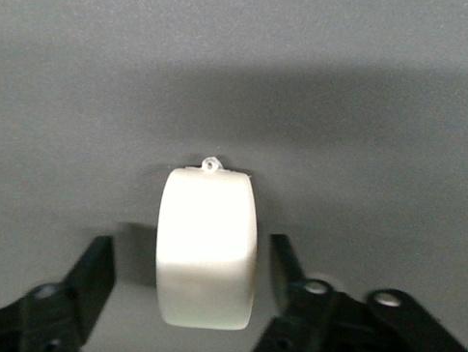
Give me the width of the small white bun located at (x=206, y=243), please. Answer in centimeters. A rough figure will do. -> about 4cm
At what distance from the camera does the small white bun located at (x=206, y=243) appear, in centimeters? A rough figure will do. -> about 13cm
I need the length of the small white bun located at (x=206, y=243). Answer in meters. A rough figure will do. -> about 0.07m
